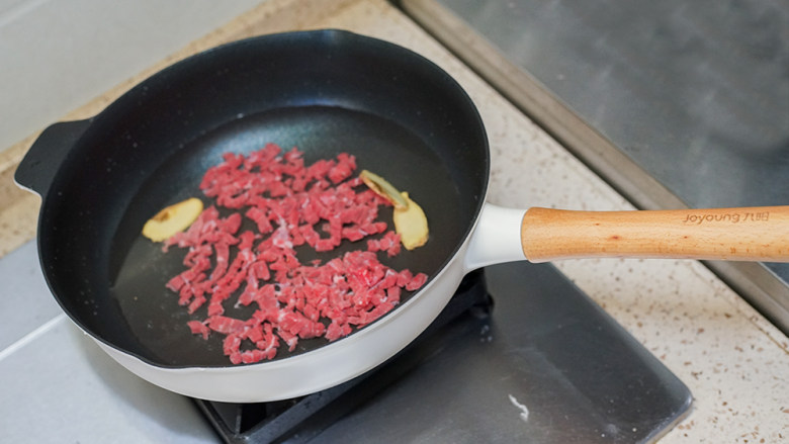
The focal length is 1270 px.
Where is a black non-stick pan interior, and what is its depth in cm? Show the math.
Pixel: (245, 119)
Edges: (41, 250), (457, 86)
Apparent span = sqrt((457 - 41)^2 + (250 - 86)^2) = 447 px
Actual span ≈ 27.0 cm
Depth = focal length * actual span / apparent span = 1270 * 27.0 / 447 = 76.7 cm
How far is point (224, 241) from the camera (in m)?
0.740
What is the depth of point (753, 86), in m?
0.780
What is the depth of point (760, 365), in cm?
67.8
